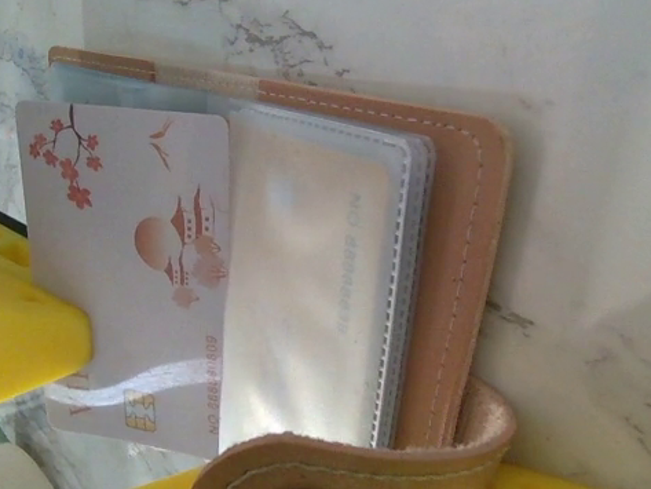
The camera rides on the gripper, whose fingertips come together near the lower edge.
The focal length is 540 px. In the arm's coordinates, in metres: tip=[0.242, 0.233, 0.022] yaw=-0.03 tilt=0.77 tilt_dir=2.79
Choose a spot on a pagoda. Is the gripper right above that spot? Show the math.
Pagoda: at (180, 273)
Going straight down, the gripper lands at: (418, 455)
Offset right in the image ≈ -0.056 m
Offset up in the image ≈ 0.030 m
Image right, in the arm's axes = (cos(yaw), sin(yaw)) = (cos(-0.03), sin(-0.03)) = (1.000, -0.030)
Image up, in the arm's axes = (-sin(yaw), cos(yaw)) = (0.030, 1.000)
Move = offset right · image right + offset up · image up = -0.056 · (1.000, -0.030) + 0.030 · (0.030, 1.000) = (-0.055, 0.032) m
New position = tip + move = (0.242, 0.233) + (-0.055, 0.032) = (0.187, 0.265) m
Length of the move = √((-0.055)² + 0.032²) = 0.064 m
Lined up (within 0.02 m)? 0.064 ≥ 0.02, so no
